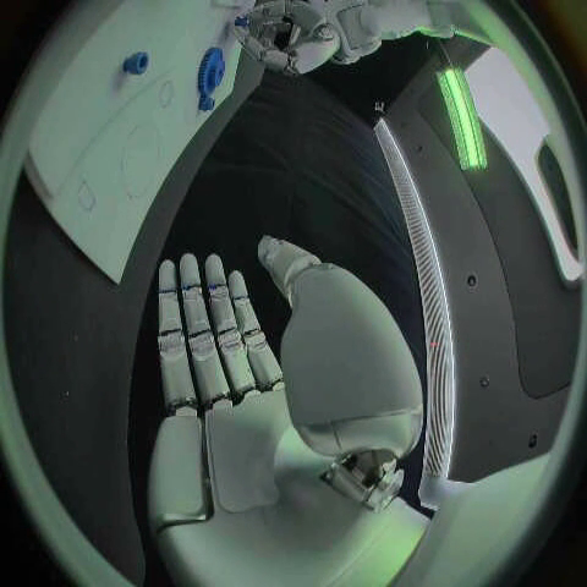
Comparing point column 164, row 166 with point column 399, row 179, the object at greater depth is point column 399, row 179.
The distance between the lens and point column 395, row 142 is 5.9 feet.
Point column 399, row 179 and point column 164, row 166 are 8.6 feet apart.
